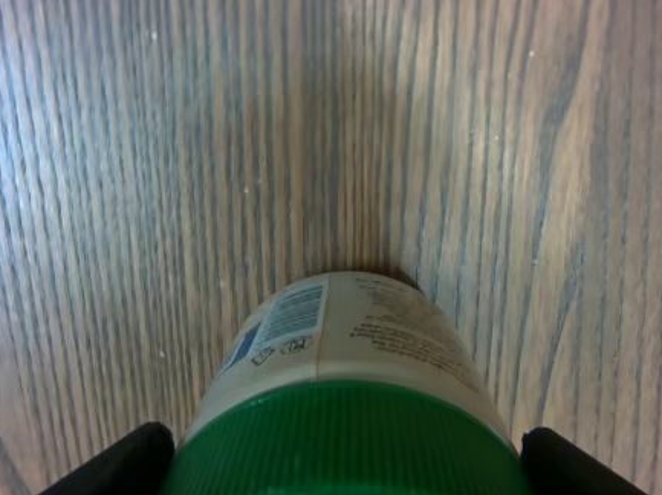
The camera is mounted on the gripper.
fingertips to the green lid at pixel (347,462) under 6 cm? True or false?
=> True
